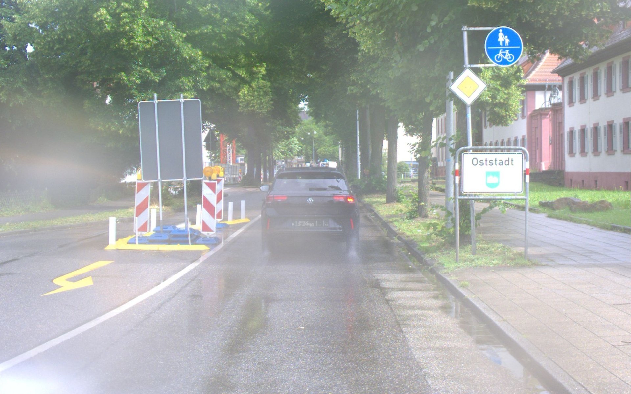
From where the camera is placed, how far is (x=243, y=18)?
40.2 meters

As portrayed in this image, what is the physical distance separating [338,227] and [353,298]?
125cm

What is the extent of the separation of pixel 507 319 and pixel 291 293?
8.56 meters

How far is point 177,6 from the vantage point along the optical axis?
40556 mm

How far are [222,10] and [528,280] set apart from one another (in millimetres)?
27170

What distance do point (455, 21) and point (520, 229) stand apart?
8534mm

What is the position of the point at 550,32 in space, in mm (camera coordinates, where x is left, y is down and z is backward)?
(-3731, -2501, -17715)

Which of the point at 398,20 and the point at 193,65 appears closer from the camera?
the point at 398,20

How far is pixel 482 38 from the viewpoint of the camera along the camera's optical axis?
59.8 ft

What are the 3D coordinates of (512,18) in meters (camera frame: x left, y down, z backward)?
(-3.24, -2.81, -18.31)

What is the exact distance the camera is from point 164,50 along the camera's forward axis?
39615 mm

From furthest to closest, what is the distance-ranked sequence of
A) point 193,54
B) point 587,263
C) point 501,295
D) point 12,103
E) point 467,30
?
point 12,103 → point 193,54 → point 467,30 → point 587,263 → point 501,295

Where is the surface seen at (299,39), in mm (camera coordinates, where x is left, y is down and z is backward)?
(699, -7699, -56759)

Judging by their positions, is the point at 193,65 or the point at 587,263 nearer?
the point at 587,263

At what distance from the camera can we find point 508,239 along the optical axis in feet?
71.0

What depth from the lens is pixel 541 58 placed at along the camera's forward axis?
19.7 m

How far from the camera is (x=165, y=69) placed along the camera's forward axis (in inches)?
1580

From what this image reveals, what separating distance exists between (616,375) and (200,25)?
3339cm

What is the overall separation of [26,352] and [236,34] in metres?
31.4

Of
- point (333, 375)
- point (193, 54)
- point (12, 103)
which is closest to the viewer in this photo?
point (333, 375)

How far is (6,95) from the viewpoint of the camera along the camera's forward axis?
4845 cm

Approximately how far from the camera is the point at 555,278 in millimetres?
16197
